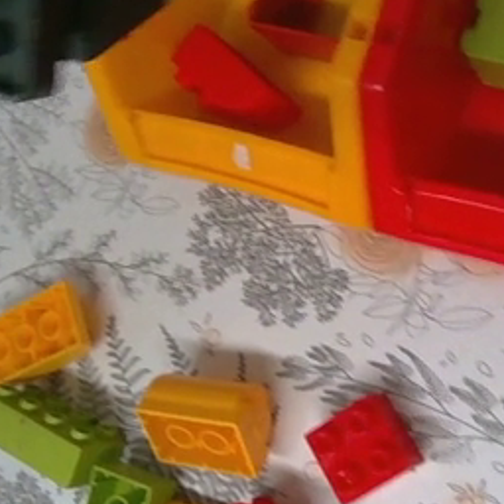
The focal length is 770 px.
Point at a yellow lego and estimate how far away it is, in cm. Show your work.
Location: (207, 426)
Opposite edges: (138, 413), (270, 432)
Size in the image = √((270 - 138)² + (432 - 413)²) = 133 px
True size ≈ 5.4 cm
Depth = focal length · true size / size in the image = 770 · 5.4 / 133 = 31.3 cm
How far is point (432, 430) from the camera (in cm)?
29.5
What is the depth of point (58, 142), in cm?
38.6
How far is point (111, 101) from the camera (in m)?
0.306
